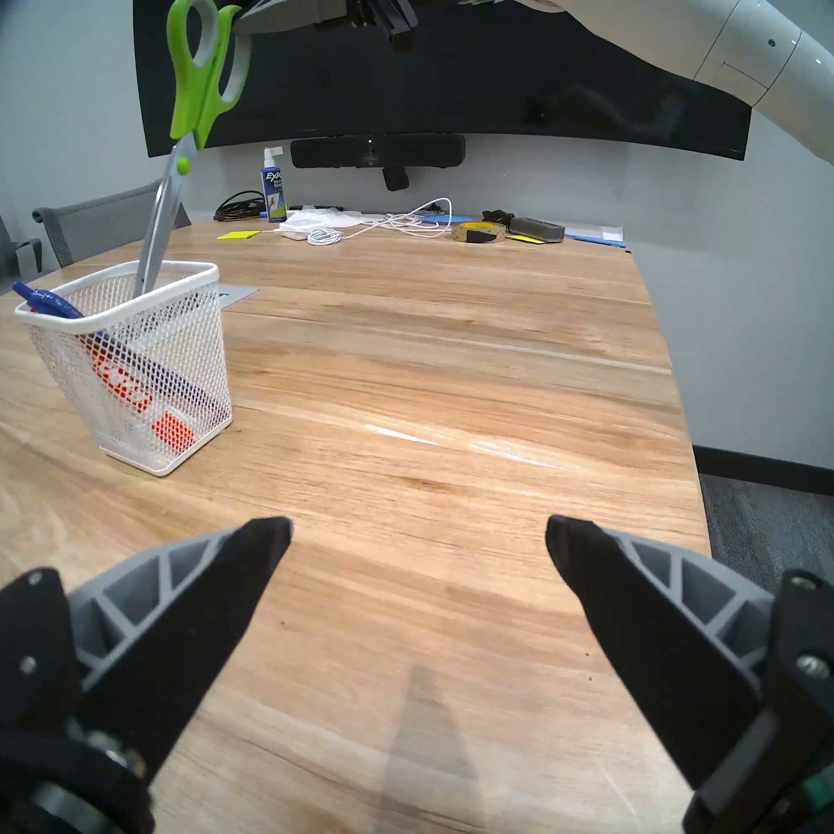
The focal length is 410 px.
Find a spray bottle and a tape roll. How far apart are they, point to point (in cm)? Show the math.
Spray bottle: pixel (270, 175), depth ≈ 100.1 cm
Tape roll: pixel (468, 233), depth ≈ 80.1 cm
Gap in the image plane ≈ 55.6 cm
Depth gap = 100.1 - 80.1 = 20.0 cm
Total distance = sqrt(gap in the image plane^2 + depth gap^2) = sqrt(55.6^2 + 20.0^2) = 59.1 cm
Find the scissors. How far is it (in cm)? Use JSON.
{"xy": [199, 99], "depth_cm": 20.7}
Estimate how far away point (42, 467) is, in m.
0.24
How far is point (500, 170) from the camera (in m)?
1.02
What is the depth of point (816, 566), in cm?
98.7
